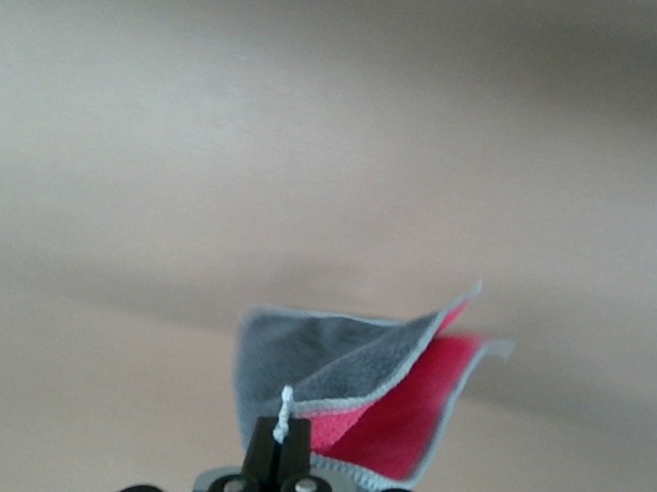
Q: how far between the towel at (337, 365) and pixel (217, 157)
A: 285 mm
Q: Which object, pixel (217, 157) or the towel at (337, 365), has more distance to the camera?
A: pixel (217, 157)
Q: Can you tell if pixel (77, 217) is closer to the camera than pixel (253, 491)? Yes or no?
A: no
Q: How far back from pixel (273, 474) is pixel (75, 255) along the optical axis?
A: 354 mm
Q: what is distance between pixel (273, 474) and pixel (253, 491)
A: 14 mm
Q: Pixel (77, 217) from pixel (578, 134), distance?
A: 449 mm
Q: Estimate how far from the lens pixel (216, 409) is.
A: 477 mm
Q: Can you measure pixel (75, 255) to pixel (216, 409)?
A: 200 mm
